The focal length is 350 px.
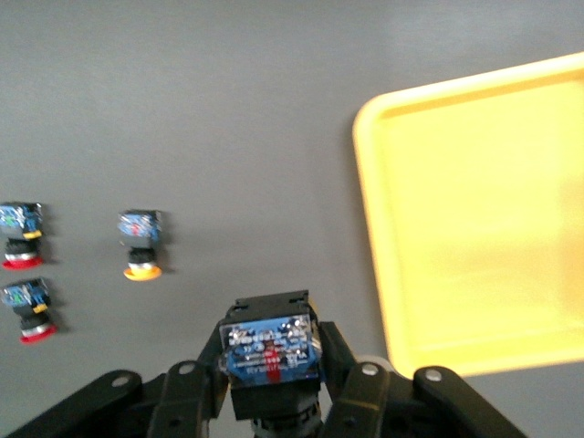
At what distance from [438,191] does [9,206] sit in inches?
19.23

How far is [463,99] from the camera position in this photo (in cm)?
35.3

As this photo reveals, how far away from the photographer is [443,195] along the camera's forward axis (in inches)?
15.22

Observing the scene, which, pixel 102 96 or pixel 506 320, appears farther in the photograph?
pixel 506 320

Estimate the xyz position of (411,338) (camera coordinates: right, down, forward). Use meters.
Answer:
(0.145, 0.147, 0.437)

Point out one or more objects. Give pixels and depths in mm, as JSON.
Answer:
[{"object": "black-bodied button", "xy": [271, 350], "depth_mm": 127}]

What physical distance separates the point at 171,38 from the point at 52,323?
39.3cm

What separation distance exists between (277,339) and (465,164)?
32.9 centimetres

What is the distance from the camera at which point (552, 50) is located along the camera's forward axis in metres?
0.347

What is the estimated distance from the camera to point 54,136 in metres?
0.403

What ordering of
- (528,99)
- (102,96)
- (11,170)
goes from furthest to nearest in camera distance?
(11,170)
(102,96)
(528,99)

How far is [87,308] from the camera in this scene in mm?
461

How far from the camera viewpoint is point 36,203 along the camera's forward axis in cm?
42.6

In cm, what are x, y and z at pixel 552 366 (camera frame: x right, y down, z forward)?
(32.3, 18.3, 43.9)

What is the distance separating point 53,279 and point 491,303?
21.62 inches

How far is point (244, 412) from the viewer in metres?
0.125

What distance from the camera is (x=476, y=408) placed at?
0.308 ft

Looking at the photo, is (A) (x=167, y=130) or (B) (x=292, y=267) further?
(B) (x=292, y=267)
